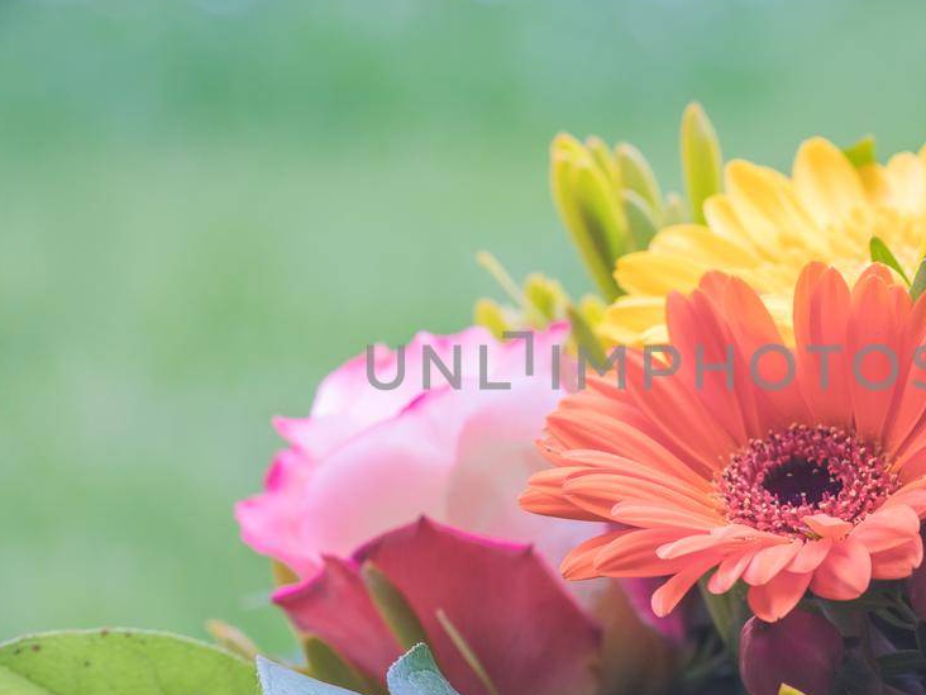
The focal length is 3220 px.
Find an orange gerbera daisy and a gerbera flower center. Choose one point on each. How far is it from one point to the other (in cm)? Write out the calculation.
Orange gerbera daisy: pixel (791, 438), depth: about 48.5 cm
Gerbera flower center: pixel (803, 479), depth: about 48.0 cm
Gap across the image: about 0.6 cm
Depth gap = 48.5 - 48.0 = 0.5 cm
Total distance = sqrt(gap across the image^2 + depth gap^2) = sqrt(0.6^2 + 0.5^2) = 0.8 cm
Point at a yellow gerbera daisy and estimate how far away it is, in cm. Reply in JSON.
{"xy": [902, 206], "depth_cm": 52.9}
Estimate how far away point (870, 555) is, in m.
0.447
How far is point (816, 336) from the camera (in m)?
0.479
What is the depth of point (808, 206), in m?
0.531
